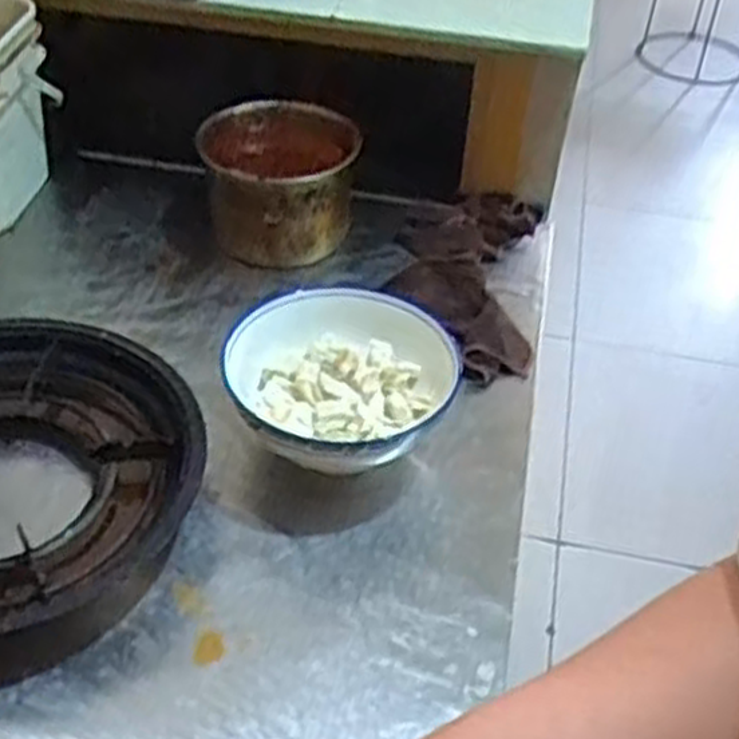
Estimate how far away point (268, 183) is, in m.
1.086
